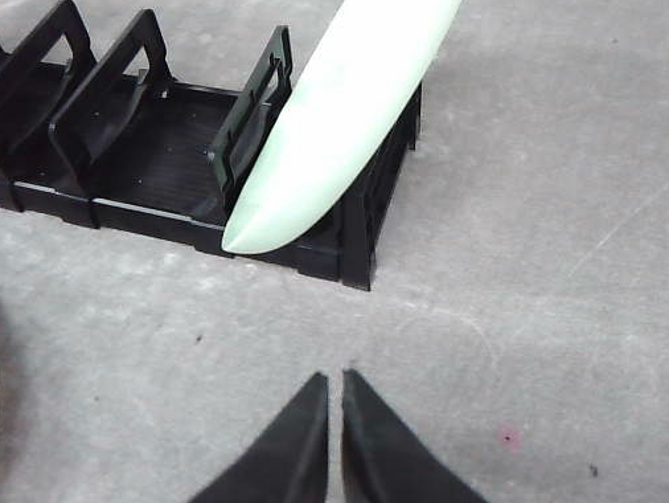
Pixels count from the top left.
| pixel of the grey table | (586, 264) |
| distance between the spot at pixel (508, 115) and the spot at pixel (164, 269) | 26cm |
| the spot at pixel (595, 209) depth (from camera) | 37cm |
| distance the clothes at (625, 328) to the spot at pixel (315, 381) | clothes not found |
